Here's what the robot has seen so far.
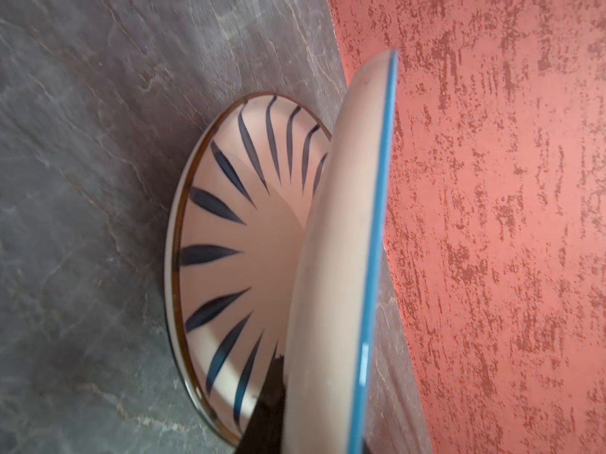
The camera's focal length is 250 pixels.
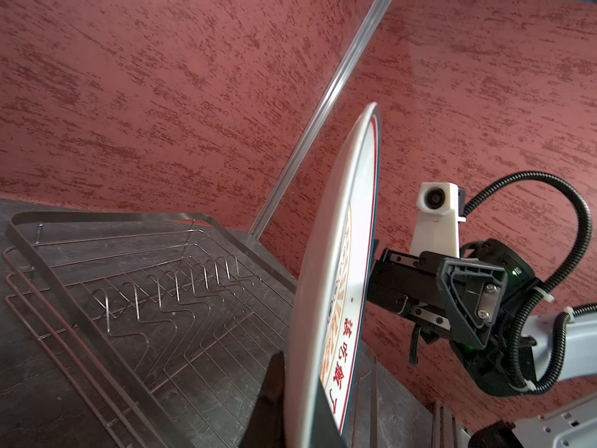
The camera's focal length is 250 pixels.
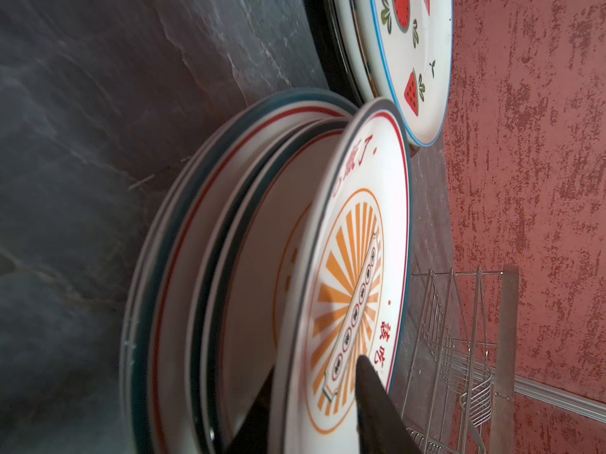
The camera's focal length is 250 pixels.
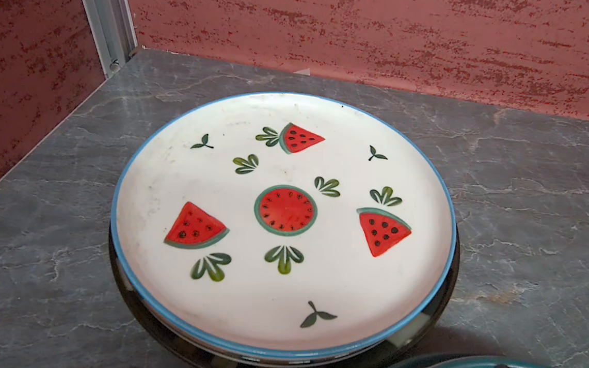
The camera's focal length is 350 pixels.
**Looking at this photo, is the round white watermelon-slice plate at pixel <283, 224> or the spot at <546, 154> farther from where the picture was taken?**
I think the spot at <546, 154>.

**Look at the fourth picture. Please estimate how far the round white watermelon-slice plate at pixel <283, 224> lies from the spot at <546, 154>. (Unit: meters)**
I'd say 0.298 metres.

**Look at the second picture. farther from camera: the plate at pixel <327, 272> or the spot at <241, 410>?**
Looks like the spot at <241, 410>.

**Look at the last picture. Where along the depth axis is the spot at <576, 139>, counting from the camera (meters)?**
Close to 0.364 metres.

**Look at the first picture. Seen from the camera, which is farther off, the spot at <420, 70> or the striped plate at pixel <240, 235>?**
The farther one is the spot at <420, 70>.

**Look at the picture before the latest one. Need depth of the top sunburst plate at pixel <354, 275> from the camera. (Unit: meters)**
0.130 metres, roughly.

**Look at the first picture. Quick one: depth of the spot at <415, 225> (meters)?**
Maybe 0.421 metres.

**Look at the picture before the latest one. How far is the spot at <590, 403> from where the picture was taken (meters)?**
0.619 metres from the camera.

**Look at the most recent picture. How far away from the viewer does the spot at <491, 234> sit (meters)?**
0.263 metres from the camera.

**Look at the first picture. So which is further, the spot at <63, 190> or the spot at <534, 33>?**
It would be the spot at <534, 33>.

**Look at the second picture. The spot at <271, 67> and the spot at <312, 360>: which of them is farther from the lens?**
The farther one is the spot at <271, 67>.

